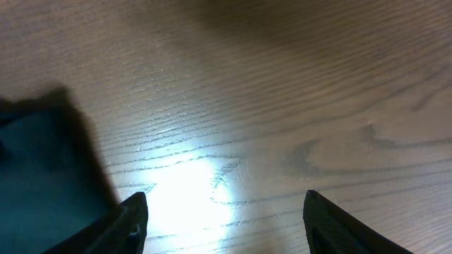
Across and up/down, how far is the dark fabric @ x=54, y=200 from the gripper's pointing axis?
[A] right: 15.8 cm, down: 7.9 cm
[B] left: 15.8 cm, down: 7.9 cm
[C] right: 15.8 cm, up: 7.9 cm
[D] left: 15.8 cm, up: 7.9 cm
B
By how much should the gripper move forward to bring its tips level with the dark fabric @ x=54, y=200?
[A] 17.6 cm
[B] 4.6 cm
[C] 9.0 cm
C
